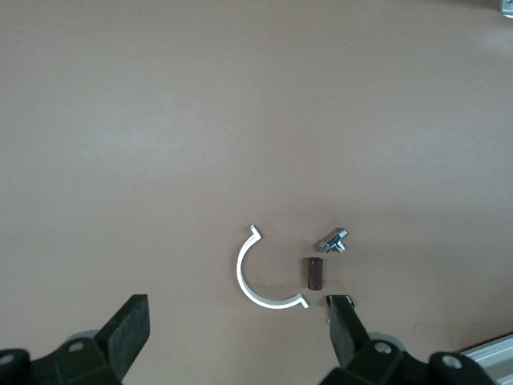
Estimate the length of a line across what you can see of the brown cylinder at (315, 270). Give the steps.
True size ≈ 6.5 cm
Endpoints: (315, 257), (315, 289)
Apparent size = 289 − 257 = 32 px
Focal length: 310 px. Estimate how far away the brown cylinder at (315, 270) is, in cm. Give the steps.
Distance from the camera = focal length × true size / apparent size = 310 × 6.5 / 32 = 63.0 cm
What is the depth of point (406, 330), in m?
0.661
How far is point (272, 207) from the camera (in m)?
0.629
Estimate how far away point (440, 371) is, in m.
0.092
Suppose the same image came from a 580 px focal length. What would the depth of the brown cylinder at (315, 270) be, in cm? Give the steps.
Distance from the camera = focal length × true size / apparent size = 580 × 6.5 / 32 = 117.8 cm
